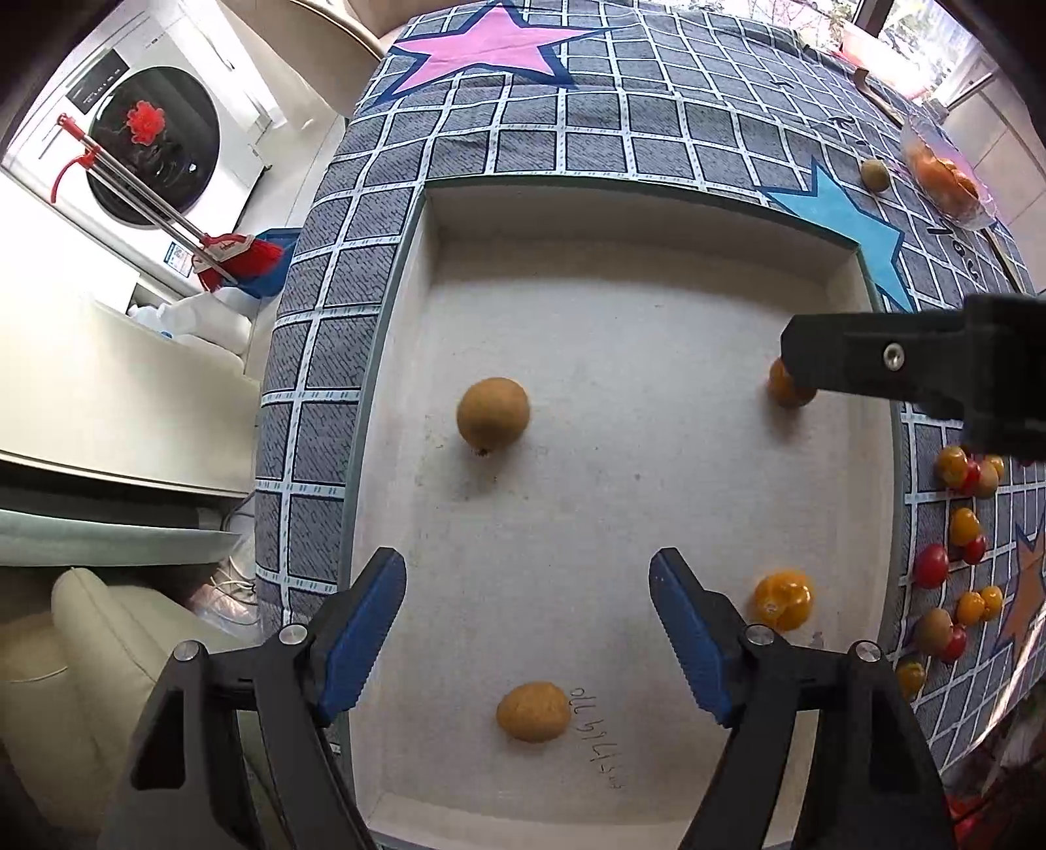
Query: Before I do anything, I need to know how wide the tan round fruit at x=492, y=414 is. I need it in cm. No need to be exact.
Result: 3 cm
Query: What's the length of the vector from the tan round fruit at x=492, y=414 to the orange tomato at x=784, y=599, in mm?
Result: 124 mm
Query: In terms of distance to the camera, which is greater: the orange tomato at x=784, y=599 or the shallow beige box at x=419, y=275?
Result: The shallow beige box
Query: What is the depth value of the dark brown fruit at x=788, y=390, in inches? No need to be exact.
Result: 5 in
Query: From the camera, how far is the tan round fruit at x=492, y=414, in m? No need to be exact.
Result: 0.14 m
